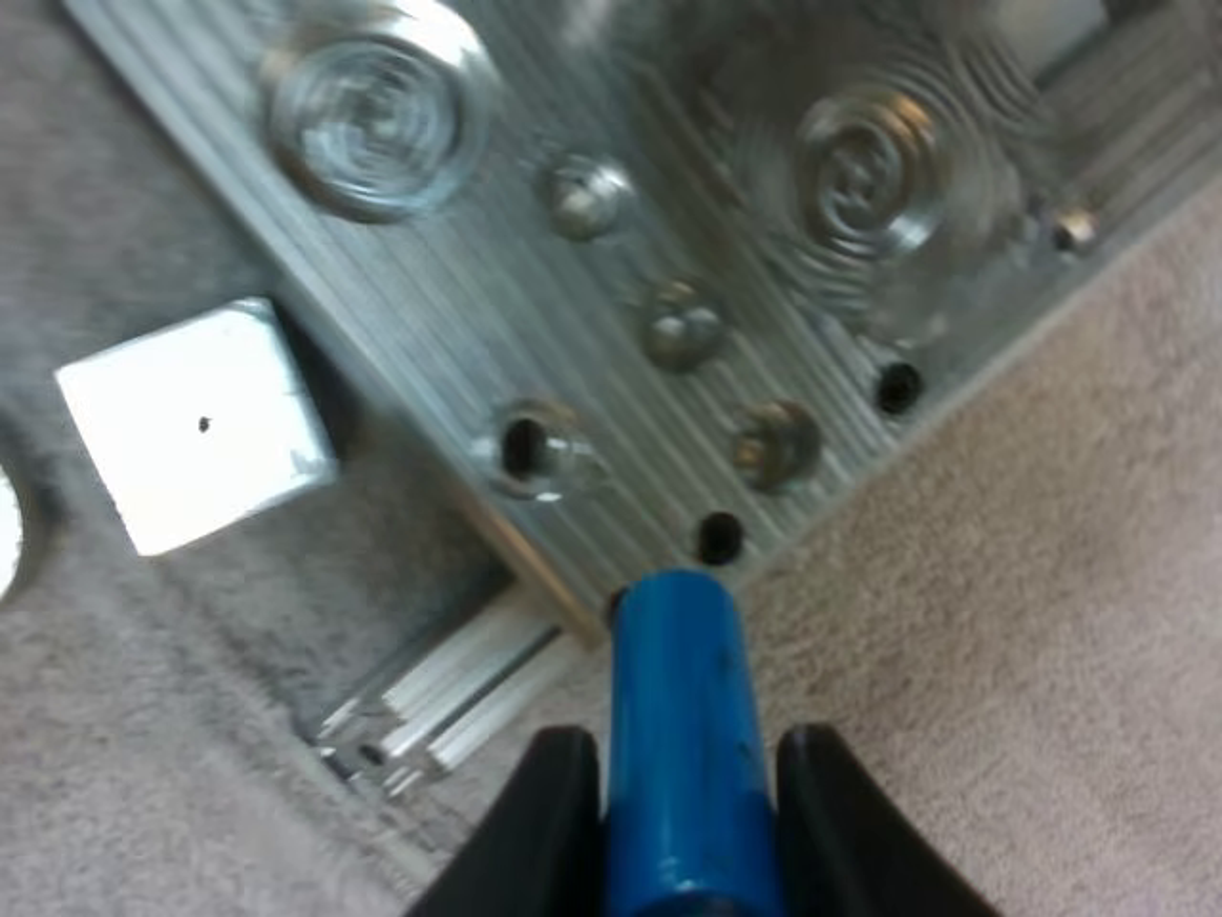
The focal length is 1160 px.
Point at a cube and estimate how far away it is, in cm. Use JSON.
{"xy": [188, 426], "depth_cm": 22.9}
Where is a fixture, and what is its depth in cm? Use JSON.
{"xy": [631, 251], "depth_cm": 21.5}
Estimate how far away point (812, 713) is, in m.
0.30
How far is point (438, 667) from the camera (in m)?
0.25
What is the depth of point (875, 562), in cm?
29.5
